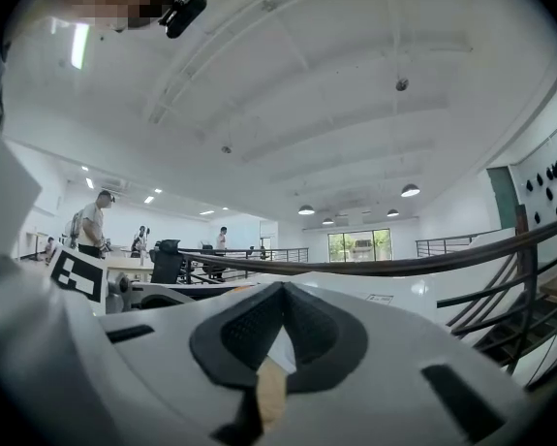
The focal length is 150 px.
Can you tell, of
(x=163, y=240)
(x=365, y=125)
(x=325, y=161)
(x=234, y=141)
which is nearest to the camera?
(x=163, y=240)

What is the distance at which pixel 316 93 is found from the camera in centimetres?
200.6

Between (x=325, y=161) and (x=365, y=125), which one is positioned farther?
(x=325, y=161)

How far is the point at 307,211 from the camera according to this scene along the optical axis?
4.441 m

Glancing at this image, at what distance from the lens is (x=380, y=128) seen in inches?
101.27

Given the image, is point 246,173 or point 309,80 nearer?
point 309,80

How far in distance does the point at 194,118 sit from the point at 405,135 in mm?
5001

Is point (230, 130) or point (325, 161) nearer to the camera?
point (230, 130)

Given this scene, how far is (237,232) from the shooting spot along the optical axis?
5807mm

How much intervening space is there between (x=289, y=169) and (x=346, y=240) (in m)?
3.867

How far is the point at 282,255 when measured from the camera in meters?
5.912

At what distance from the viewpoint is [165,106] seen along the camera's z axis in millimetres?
1695

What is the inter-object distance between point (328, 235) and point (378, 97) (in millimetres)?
5236

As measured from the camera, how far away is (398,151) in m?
3.127

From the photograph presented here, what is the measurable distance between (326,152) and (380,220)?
4.065 meters

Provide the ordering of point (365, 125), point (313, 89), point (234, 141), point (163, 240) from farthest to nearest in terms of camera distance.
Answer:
point (234, 141)
point (365, 125)
point (313, 89)
point (163, 240)

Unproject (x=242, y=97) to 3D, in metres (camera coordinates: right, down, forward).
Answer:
(-0.677, -2.275, 2.087)

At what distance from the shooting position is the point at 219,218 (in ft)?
19.627

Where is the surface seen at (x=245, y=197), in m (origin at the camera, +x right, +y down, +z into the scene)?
(-1.102, -0.848, 4.747)

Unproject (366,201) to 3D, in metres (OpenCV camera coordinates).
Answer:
(3.838, -0.902, 5.712)

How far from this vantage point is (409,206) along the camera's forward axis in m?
5.390

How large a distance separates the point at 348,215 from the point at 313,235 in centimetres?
176.1

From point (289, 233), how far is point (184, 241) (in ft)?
14.708
